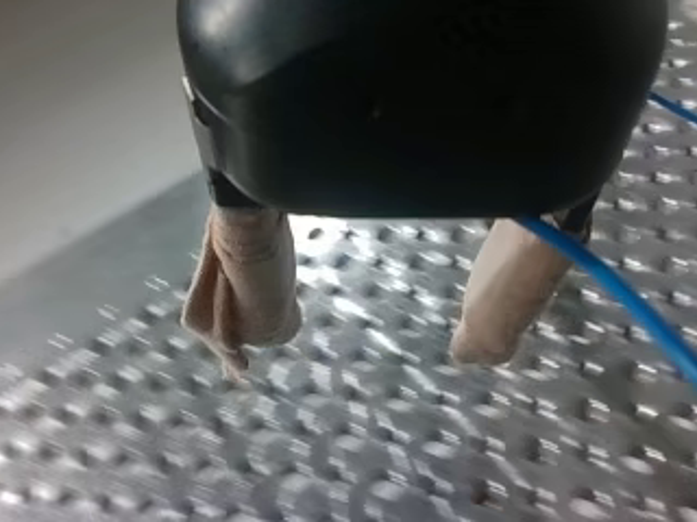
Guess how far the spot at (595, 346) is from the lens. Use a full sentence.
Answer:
The depth of the spot at (595, 346) is 211 mm.
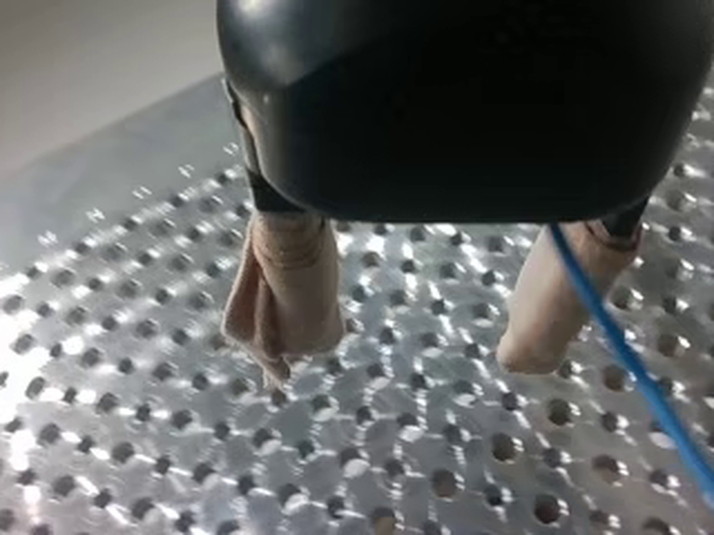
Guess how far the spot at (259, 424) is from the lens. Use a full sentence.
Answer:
The depth of the spot at (259, 424) is 211 mm.
